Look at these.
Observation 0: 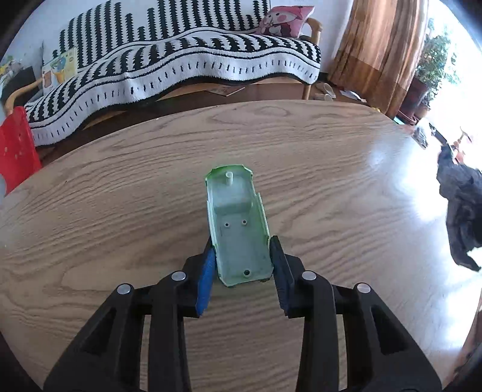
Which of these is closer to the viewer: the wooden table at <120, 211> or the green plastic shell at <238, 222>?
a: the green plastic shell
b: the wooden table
a

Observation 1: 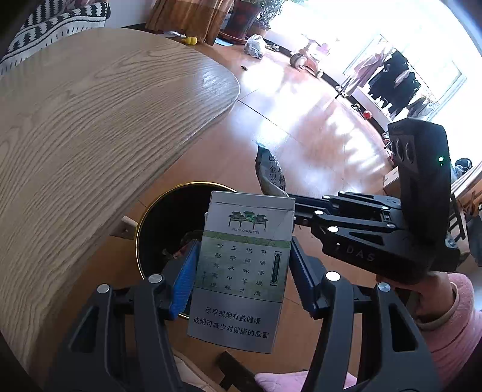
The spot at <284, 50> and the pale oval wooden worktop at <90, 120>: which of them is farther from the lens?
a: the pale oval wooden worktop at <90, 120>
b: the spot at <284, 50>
b

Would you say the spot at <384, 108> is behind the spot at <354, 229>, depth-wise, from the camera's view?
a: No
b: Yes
b

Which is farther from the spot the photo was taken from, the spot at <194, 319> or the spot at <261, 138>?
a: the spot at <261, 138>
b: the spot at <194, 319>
a

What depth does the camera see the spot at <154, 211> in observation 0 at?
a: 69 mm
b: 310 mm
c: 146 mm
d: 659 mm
c

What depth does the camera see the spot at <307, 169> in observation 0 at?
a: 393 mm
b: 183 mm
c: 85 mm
b

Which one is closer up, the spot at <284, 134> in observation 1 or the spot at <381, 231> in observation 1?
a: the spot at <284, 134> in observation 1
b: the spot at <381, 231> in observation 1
b

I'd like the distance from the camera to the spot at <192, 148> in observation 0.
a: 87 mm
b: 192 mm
b

